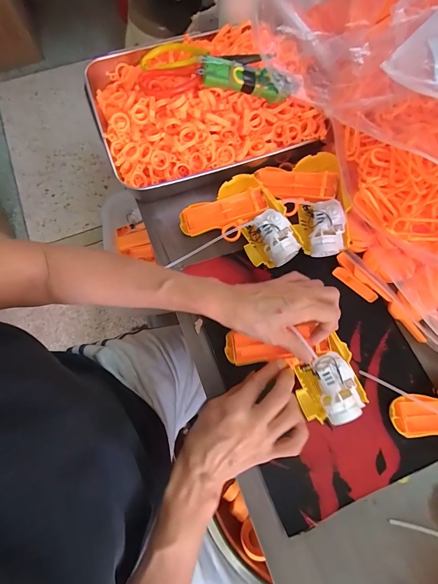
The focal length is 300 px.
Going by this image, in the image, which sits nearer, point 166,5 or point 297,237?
point 297,237

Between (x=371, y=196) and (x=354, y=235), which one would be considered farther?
(x=354, y=235)

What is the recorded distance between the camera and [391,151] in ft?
1.087

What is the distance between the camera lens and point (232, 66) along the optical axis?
0.378 metres

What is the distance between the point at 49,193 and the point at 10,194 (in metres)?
0.157

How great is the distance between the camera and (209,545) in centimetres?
45.2

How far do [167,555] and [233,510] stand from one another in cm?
26.6

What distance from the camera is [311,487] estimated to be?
13.10 inches

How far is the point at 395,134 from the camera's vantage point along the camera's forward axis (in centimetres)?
31.9

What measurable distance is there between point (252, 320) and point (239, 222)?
0.152m

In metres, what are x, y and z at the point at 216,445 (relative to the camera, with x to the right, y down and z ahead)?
(-0.003, 0.148, 0.292)

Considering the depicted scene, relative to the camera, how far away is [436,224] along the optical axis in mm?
329

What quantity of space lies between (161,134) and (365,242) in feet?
0.980

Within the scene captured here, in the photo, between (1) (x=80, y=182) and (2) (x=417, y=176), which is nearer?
(2) (x=417, y=176)

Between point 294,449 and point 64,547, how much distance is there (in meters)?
0.200

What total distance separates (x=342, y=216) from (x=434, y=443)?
28.3 cm

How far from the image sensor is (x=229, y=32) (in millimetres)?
452

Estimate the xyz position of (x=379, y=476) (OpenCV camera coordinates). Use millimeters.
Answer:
(178, 205, 338)

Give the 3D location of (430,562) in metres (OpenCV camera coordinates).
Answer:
(0.220, 0.282, 0.317)

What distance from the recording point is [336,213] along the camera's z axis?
14.95 inches

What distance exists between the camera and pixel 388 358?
37.9cm

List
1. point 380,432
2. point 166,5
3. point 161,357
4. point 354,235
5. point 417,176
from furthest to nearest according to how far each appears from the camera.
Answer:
point 166,5, point 161,357, point 354,235, point 380,432, point 417,176

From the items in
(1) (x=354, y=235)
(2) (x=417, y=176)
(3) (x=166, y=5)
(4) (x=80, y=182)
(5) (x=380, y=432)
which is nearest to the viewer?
(2) (x=417, y=176)
